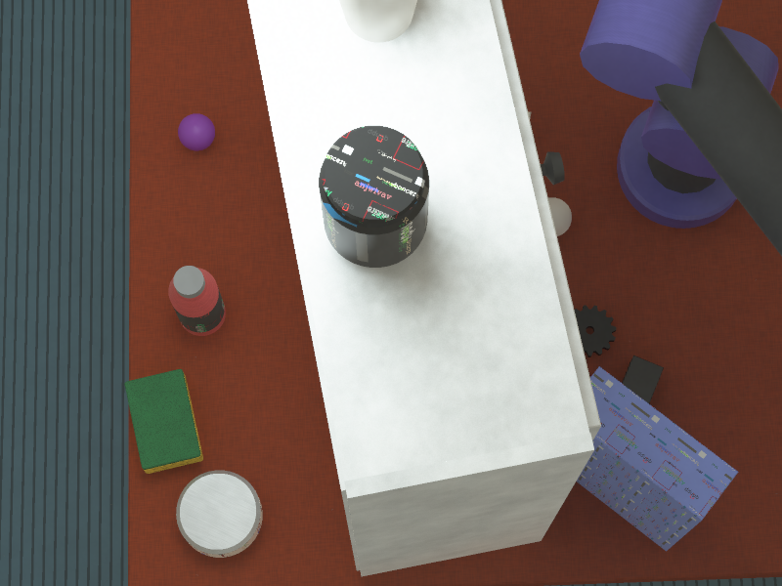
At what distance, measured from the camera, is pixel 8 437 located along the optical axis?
2719 millimetres

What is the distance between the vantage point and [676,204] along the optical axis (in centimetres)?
184.1

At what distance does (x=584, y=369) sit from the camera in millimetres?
1328

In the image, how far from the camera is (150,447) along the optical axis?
5.831 ft

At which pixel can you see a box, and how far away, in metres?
(650, 466), 1.581 metres

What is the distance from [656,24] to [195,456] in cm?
63.9

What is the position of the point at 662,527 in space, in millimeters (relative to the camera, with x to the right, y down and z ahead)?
(264, 229, 1702)

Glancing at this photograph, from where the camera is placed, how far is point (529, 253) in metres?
1.338

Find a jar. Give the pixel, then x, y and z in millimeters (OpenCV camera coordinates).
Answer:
(374,196), at (-11, -68, 1236)

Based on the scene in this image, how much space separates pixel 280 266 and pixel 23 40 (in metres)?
1.212

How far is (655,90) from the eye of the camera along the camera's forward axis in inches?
62.41

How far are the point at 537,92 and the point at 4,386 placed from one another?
3.886 feet

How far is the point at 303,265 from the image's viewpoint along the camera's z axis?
1.336 meters

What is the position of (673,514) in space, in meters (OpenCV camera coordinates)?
(0.262, 0.206, 1.625)

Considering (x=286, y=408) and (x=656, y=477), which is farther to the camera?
(x=286, y=408)

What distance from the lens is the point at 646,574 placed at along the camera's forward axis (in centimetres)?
177.2

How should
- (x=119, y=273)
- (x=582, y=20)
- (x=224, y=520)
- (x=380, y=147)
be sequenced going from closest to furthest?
(x=380, y=147) < (x=224, y=520) < (x=582, y=20) < (x=119, y=273)

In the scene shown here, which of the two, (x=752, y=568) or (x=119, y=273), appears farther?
(x=119, y=273)

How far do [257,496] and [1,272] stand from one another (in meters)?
1.162
